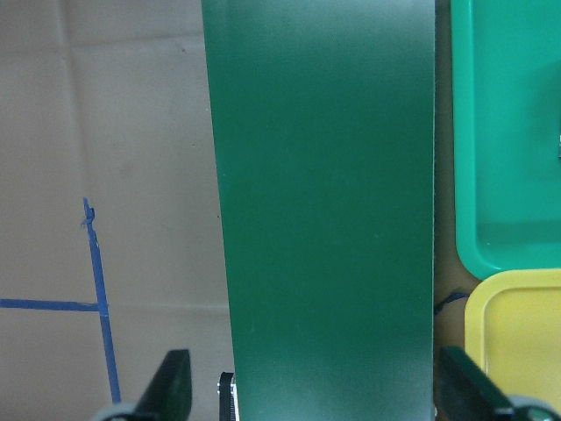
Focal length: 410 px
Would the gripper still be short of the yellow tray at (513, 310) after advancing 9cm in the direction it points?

yes

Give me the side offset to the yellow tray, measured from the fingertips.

18.1cm right

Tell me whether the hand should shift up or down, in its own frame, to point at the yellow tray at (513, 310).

down

